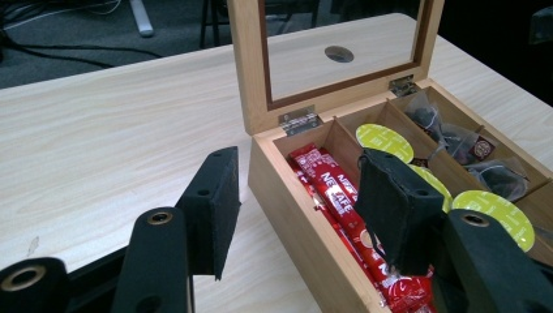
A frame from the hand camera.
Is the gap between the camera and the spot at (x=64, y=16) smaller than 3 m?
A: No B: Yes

B

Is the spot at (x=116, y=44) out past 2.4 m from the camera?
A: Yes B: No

B

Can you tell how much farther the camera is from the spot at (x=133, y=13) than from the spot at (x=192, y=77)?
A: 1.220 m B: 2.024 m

A

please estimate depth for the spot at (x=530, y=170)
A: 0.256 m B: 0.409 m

A

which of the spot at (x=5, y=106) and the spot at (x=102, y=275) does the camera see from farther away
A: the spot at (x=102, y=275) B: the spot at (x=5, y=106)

B

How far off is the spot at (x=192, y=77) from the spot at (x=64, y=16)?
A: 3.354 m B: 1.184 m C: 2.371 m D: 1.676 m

D

